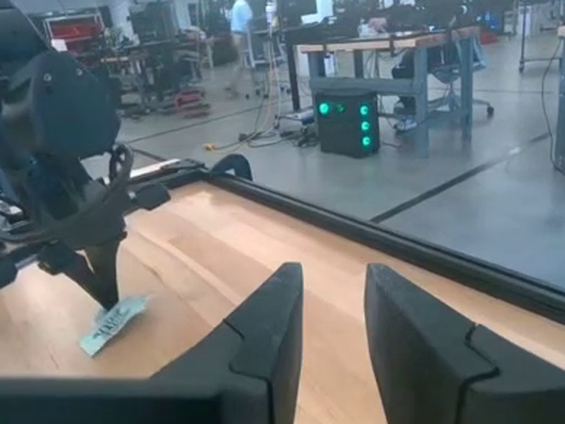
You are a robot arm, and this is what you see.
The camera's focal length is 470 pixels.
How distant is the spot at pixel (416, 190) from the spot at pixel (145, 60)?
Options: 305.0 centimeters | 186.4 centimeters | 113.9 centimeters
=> 305.0 centimeters
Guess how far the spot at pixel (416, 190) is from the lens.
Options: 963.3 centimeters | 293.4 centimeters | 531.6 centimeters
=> 293.4 centimeters
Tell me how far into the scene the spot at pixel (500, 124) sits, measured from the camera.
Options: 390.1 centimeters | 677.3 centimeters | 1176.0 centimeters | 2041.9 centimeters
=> 390.1 centimeters
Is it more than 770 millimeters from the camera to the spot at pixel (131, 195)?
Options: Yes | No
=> No
